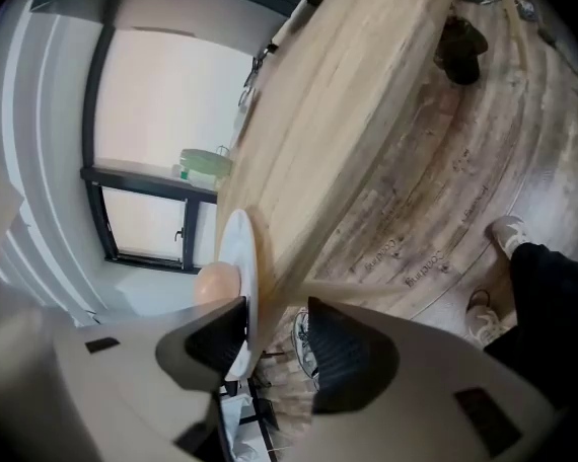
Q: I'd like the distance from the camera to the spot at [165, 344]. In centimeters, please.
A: 3.7 centimeters
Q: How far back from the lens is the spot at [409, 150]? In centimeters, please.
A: 63.2 centimeters
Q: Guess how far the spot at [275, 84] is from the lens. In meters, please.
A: 0.156 meters
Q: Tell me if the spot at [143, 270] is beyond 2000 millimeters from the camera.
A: nope
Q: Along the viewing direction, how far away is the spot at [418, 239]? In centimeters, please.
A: 57.2 centimeters
